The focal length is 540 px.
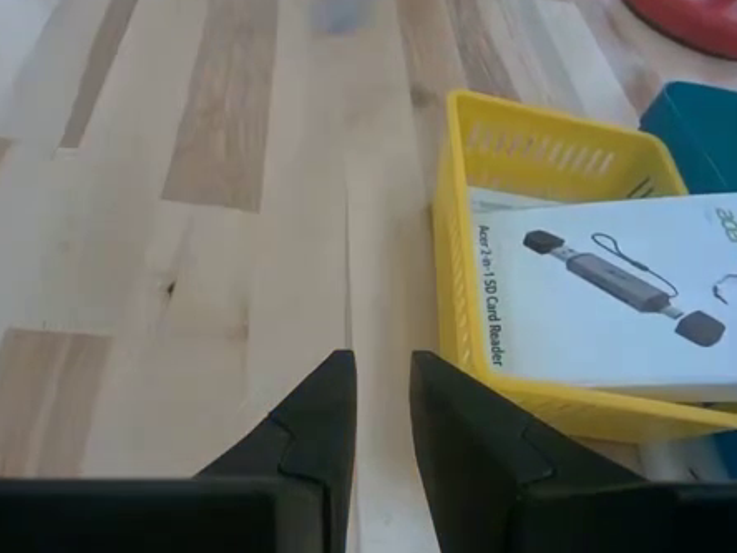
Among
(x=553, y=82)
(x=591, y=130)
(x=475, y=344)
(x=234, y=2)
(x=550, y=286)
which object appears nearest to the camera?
(x=475, y=344)

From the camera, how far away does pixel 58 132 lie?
0.257 metres

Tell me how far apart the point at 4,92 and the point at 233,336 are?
7.22 inches

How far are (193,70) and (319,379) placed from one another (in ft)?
0.913

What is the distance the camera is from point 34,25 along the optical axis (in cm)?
30.0

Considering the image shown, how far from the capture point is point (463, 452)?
0.076 meters

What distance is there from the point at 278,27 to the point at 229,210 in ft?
0.563

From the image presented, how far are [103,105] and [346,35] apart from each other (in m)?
0.177

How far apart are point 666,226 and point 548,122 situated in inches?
3.02

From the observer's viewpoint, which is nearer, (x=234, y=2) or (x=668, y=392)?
(x=668, y=392)

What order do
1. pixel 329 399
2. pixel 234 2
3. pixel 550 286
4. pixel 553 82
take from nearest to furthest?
1. pixel 329 399
2. pixel 550 286
3. pixel 234 2
4. pixel 553 82

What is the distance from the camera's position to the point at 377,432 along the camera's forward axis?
0.208 metres

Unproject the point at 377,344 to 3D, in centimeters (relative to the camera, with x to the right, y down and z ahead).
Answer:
(0.3, 2.9, 23.2)

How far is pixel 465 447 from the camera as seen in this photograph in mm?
76

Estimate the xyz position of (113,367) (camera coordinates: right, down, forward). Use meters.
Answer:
(-0.095, 0.034, 0.196)

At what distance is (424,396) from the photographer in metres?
0.094

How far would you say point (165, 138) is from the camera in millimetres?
273

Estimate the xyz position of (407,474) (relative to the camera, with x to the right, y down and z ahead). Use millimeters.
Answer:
(14, 74, 202)

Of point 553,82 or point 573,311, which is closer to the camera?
point 573,311

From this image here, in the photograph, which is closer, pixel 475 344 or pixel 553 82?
pixel 475 344

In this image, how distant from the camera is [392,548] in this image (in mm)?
185

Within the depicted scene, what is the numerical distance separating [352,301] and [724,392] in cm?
14.0

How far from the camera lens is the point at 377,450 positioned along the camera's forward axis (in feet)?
0.670
